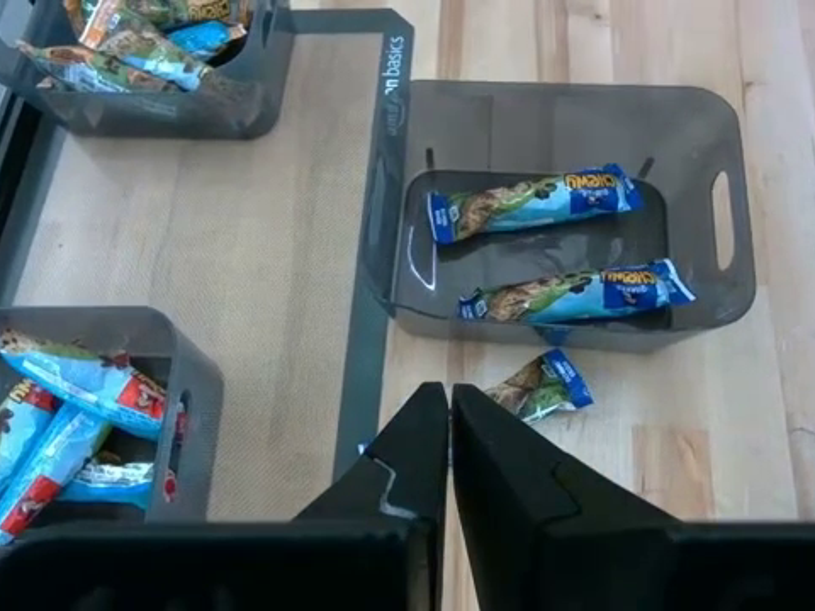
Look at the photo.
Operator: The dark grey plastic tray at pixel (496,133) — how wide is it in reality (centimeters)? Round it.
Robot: roughly 15 centimeters
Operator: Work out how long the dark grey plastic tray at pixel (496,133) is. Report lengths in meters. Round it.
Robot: roughly 0.22 meters
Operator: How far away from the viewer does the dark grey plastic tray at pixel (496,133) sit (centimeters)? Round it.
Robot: roughly 34 centimeters
